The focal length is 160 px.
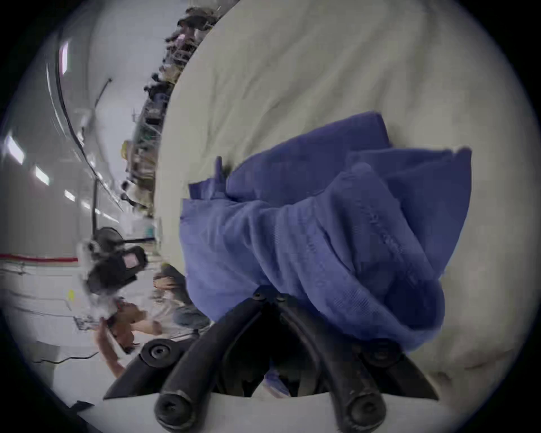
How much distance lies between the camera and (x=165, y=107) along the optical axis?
4.440 metres

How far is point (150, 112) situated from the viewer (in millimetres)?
4421

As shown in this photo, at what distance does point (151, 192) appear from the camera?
3286 mm
